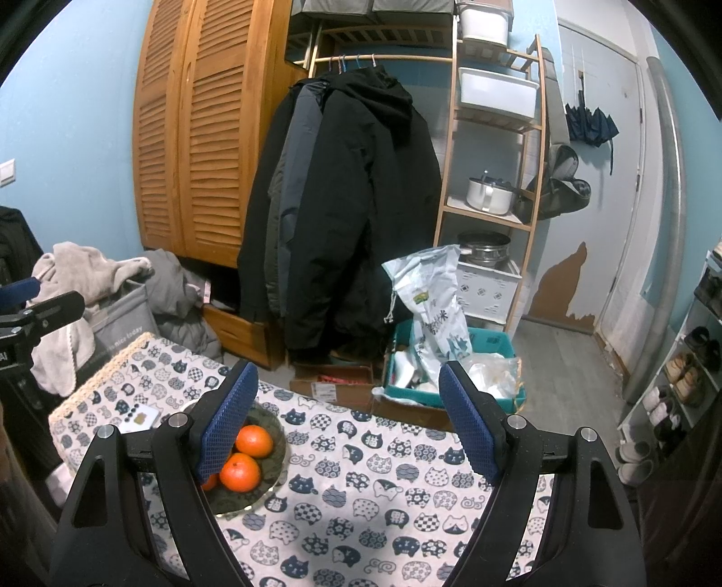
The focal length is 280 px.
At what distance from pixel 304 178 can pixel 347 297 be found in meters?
0.341

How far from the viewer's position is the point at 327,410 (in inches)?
19.25

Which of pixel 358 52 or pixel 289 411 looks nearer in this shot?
pixel 289 411

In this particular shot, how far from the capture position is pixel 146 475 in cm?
31.3

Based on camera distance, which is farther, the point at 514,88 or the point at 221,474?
the point at 514,88

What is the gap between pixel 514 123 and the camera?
0.642 m

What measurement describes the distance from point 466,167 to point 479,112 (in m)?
0.297

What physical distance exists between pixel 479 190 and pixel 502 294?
0.321 m

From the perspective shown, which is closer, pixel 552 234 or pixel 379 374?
pixel 379 374

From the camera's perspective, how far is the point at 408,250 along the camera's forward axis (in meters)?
0.710

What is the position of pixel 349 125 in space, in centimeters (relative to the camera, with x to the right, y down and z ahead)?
(0.2, -40.0, 58.4)

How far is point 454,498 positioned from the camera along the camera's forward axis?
347 mm

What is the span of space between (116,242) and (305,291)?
1039mm

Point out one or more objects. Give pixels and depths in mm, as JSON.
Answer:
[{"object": "bowl", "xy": [270, 474], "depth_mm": 370}, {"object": "teal crate", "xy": [487, 343], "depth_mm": 773}]

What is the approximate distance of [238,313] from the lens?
3.420ft

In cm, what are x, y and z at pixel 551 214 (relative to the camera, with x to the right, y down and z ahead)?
(65.9, -25.2, 70.8)

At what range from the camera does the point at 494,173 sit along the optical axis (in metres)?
0.901

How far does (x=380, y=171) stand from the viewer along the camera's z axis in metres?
0.631
